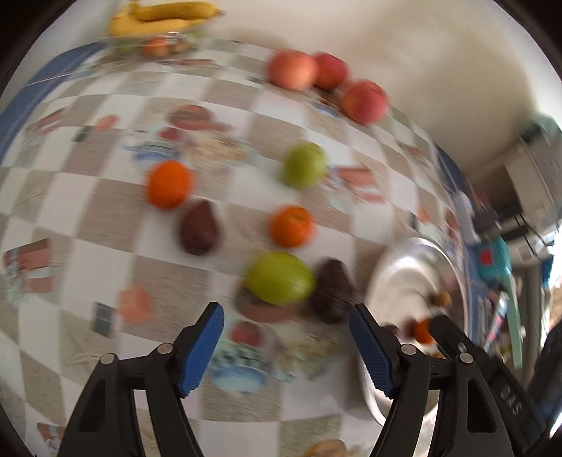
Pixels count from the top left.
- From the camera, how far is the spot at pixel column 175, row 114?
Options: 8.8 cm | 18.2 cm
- 18.2 cm
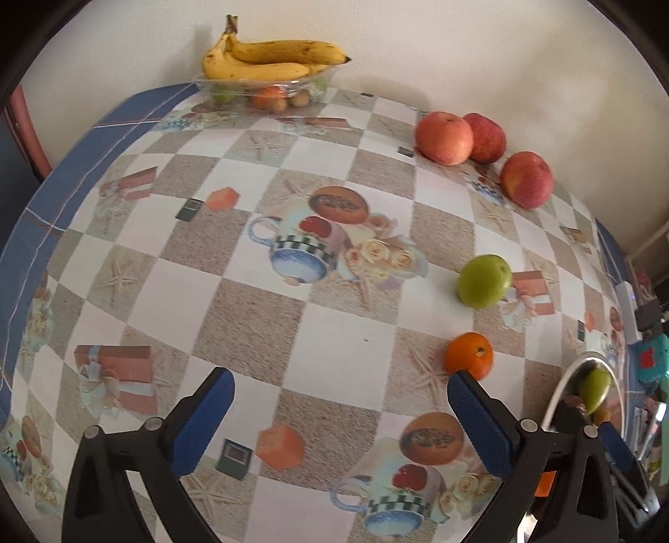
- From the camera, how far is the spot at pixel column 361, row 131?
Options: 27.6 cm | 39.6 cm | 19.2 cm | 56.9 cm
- 27.6 cm
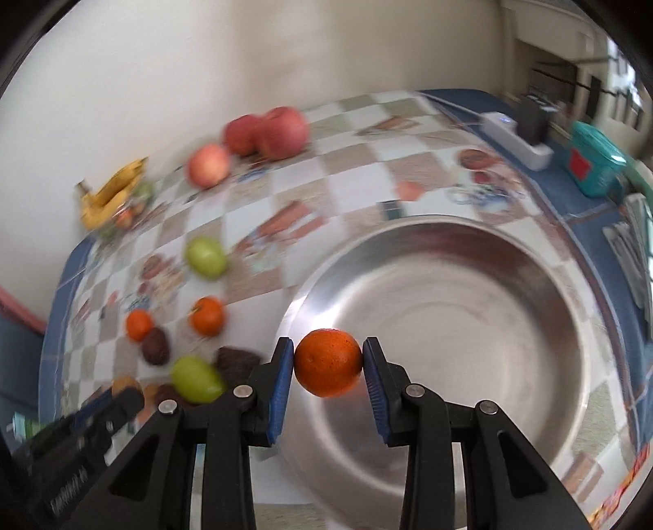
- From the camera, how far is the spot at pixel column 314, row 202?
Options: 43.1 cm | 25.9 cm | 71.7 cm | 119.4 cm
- 25.9 cm
